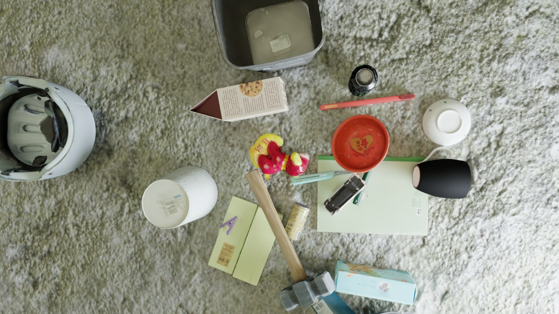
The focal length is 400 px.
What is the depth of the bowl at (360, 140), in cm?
88.7
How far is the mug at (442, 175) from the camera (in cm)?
87.0
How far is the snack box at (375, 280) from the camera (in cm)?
90.5
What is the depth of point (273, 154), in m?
0.885
